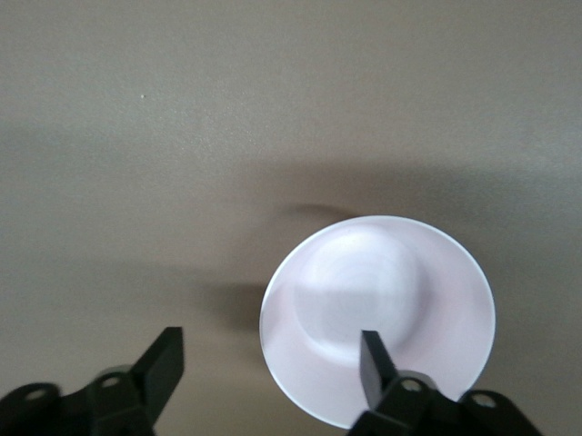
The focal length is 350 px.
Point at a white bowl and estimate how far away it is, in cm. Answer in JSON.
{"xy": [393, 276], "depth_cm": 21.7}
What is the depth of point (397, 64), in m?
0.20
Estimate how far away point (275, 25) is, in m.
0.19
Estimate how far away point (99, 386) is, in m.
0.11
